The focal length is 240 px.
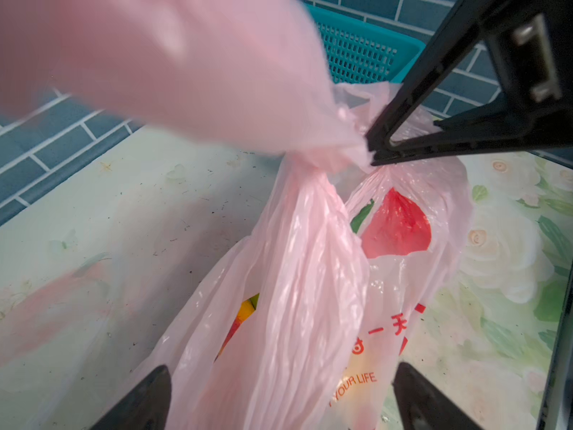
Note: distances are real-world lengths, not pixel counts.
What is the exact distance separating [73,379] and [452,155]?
0.417 meters

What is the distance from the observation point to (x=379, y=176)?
0.137 m

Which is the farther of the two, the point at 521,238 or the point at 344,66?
the point at 344,66

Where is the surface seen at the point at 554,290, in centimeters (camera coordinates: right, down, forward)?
(34.6, 9.1, 31.2)

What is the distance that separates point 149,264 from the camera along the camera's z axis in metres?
0.339

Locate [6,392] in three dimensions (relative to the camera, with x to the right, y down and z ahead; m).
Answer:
(-0.330, 0.194, 0.259)

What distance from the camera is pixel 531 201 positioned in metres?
0.385

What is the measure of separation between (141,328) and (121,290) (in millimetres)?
62

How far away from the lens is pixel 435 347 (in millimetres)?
277

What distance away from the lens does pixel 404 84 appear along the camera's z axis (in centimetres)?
10.8

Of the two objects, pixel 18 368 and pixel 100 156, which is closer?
pixel 18 368

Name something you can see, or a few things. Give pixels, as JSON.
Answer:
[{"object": "knot", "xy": [333, 152]}]

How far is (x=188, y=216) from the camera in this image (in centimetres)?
38.1

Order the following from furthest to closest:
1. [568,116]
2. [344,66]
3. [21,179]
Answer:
[344,66] > [21,179] > [568,116]

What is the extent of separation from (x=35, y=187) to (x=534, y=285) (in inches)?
30.87

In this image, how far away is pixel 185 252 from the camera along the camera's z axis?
1.141 ft

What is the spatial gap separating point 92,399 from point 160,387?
28.9 centimetres

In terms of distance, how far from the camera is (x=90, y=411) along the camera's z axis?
24.8cm
